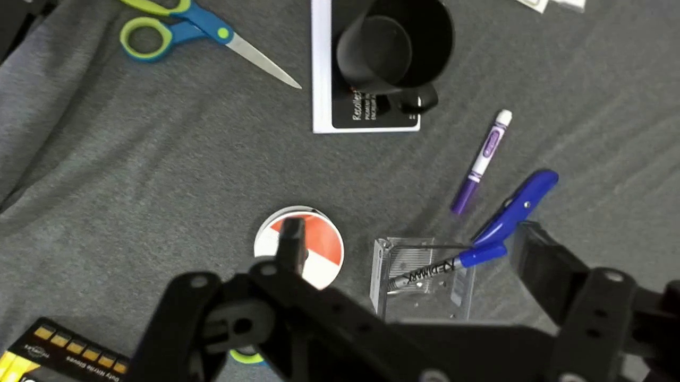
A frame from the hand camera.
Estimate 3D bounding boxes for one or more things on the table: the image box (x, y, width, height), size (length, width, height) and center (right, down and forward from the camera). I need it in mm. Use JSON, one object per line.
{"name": "purple marker", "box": [451, 110, 61, 105], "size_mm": [140, 17, 15], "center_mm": [174, -36, 485]}

